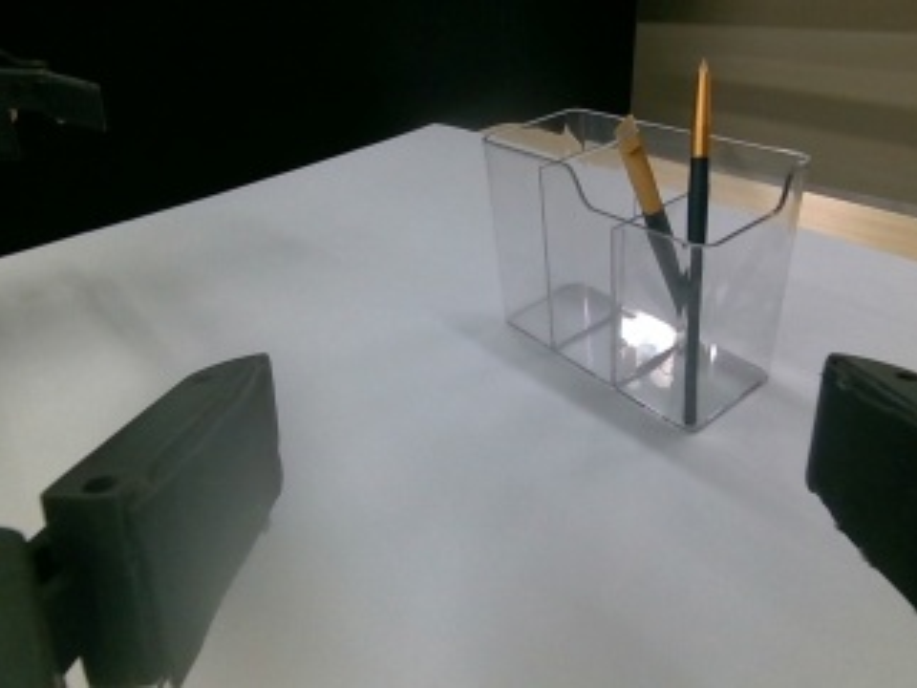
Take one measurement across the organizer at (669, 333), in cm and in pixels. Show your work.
Physical size ≈ 13.0 cm
Edges: (496, 241), (780, 298)
Apparent size = √((780 - 496)² + (298 - 241)²) = 290 px
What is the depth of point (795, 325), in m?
0.309
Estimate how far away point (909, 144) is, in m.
1.280
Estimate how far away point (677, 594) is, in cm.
19.7
